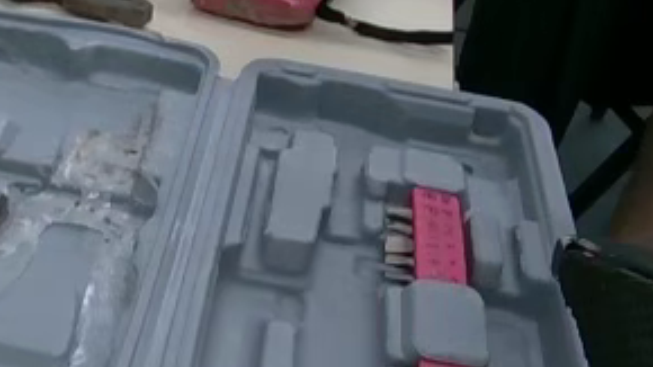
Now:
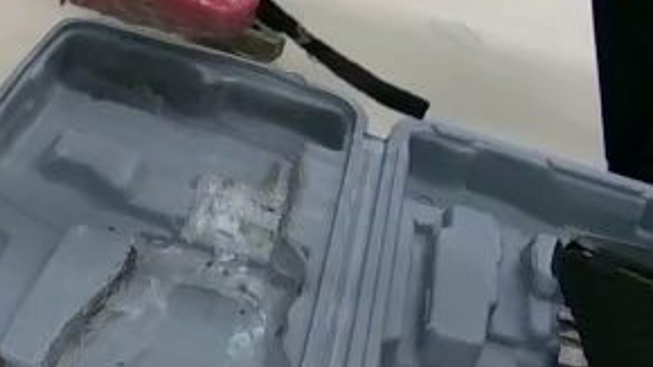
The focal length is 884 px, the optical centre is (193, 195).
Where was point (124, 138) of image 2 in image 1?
[0, 106]
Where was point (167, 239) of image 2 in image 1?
[38, 186]
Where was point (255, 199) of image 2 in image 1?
[119, 144]
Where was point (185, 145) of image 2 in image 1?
[57, 106]
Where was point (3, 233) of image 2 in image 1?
out of view
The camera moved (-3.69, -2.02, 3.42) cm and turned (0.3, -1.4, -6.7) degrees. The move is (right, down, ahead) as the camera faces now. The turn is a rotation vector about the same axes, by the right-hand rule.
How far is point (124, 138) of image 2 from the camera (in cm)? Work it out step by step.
Same point in image 1: (0, 106)
Lens distortion: small
Corrected for the turn = (0, 106) rotated by (-0.3, 1.4, 6.7) degrees = (34, 91)
Parallax in x = 34 - 124 = -90 px
Pixels from centre = 34 - 193 = -159 px
Depth = (focal length × move right - pixels from centre × move ahead) / parallax = (884 × (-3.69) - (-159) × 3.42) / (-90) = (-3261.96 - (-543.78)) / (-90) = -2718.18 / (-90) = 30.2 cm
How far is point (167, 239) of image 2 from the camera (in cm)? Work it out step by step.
Same point in image 1: (38, 186)
Lens distortion: small
Corrected for the turn = (38, 186) rotated by (-0.3, 1.4, 6.7) degrees = (62, 174)
Parallax in x = 62 - 167 = -105 px
Pixels from centre = 62 - 193 = -131 px
Depth = (focal length × move right - pixels from centre × move ahead) / parallax = (884 × (-3.69) - (-131) × 3.42) / (-105) = (-3261.96 - (-448.02)) / (-105) = -2813.94 / (-105) = 26.8 cm
